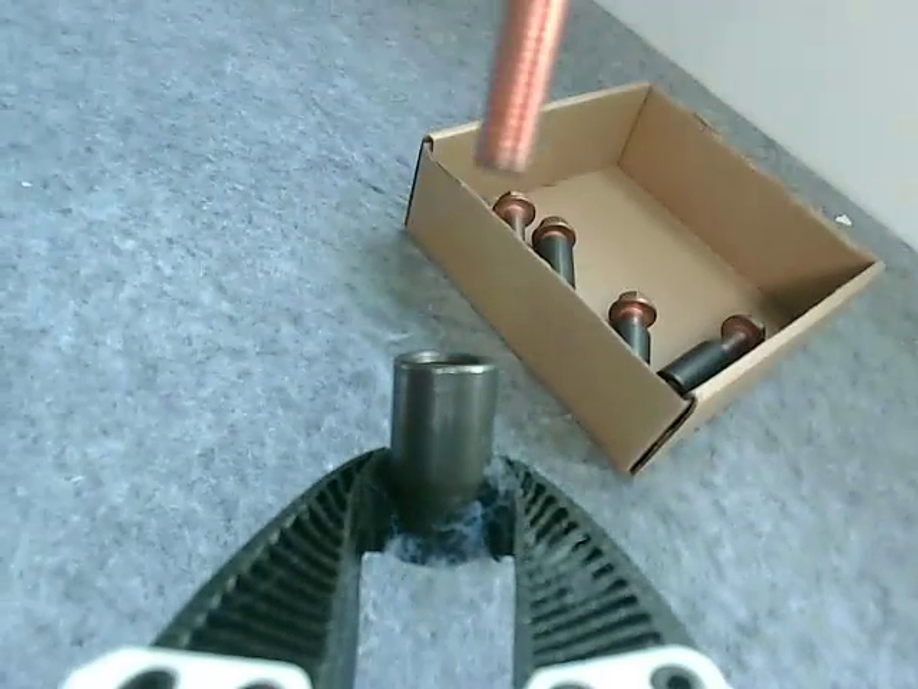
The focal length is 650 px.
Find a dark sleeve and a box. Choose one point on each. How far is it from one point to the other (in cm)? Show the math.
Dark sleeve: at (446, 425), depth ≈ 10.3 cm
Box: at (746, 217), depth ≈ 32.5 cm
Gap in the image plane ≈ 15.9 cm
Depth gap = 32.5 - 10.3 = 22.2 cm
Distance = √(gap in the image plane² + depth gap²) = √(15.9² + 22.2²) = 27.3 cm
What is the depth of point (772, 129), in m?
0.454
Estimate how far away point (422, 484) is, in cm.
10.6
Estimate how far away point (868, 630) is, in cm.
22.9
